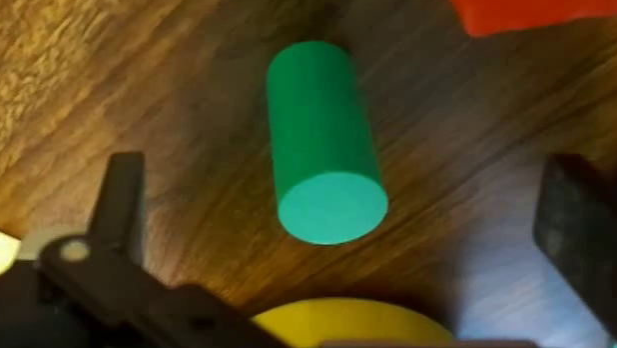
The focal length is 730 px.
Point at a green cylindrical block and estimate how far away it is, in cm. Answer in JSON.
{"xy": [331, 196], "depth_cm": 18.5}
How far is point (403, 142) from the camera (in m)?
0.257
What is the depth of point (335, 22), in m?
0.227
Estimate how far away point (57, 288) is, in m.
0.108
